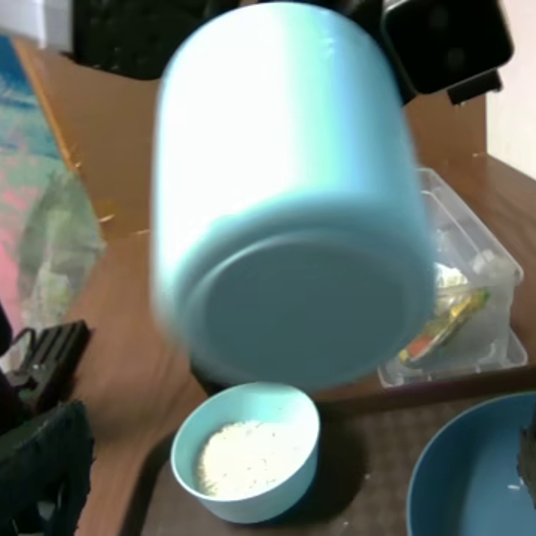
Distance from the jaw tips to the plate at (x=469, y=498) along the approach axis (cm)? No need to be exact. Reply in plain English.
Ignoring sideways offset, the plate is ahead of the fingertips along the gripper's pointing direction by 17 cm.
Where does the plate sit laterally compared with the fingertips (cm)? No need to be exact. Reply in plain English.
The left/right displacement of the plate relative to the tool tip is 12 cm to the right.
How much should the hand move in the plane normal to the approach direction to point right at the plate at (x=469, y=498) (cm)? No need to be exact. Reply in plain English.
The sideways and vertical offset from the gripper's axis to the plate at (x=469, y=498) is 12 cm to the right and 22 cm down.
